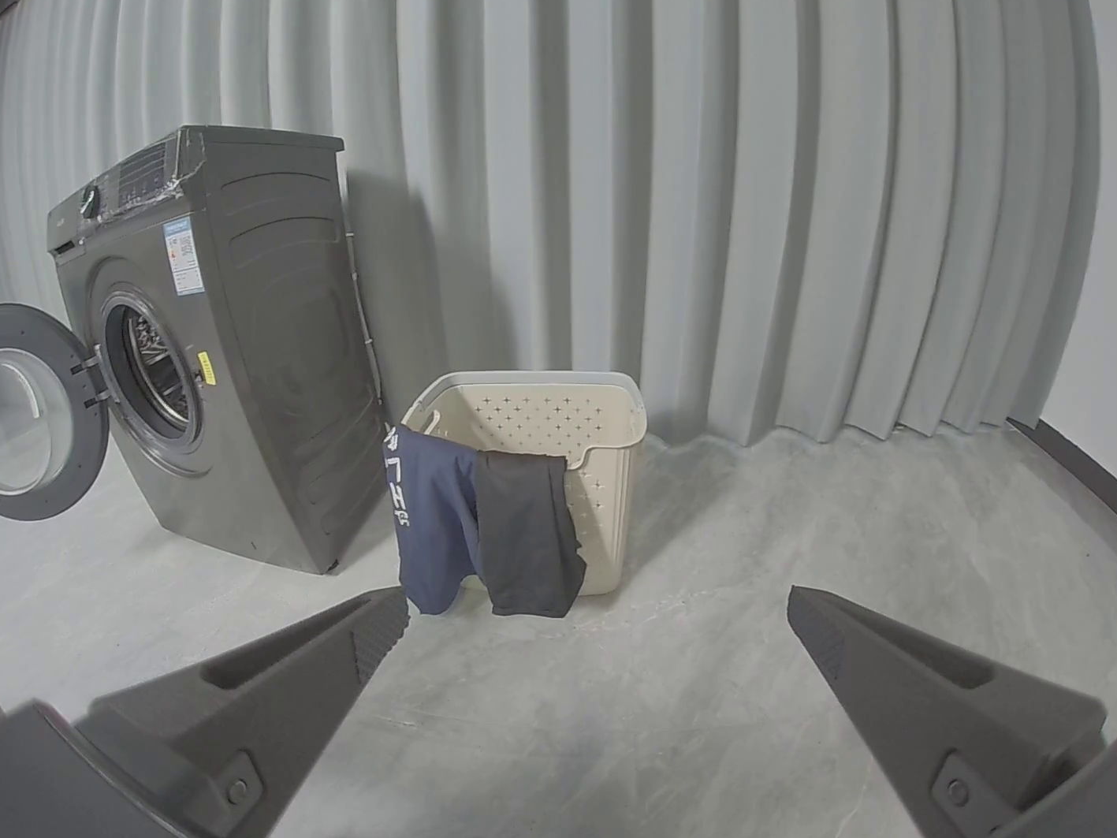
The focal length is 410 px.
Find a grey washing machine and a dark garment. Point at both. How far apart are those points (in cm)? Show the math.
Grey washing machine: pixel (268, 392), depth ≈ 58.2 cm
Dark garment: pixel (531, 560), depth ≈ 55.8 cm
Offset across the image ≈ 51.5 cm
Depth offset = 58.2 - 55.8 = 2.4 cm
Straight-line distance = sqrt(offset across the image^2 + depth offset^2) = sqrt(51.5^2 + 2.4^2) = 51.6 cm
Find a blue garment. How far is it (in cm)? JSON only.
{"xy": [431, 472], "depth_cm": 54.4}
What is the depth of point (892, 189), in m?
0.862
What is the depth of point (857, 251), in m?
0.893
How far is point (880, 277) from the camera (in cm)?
97.0
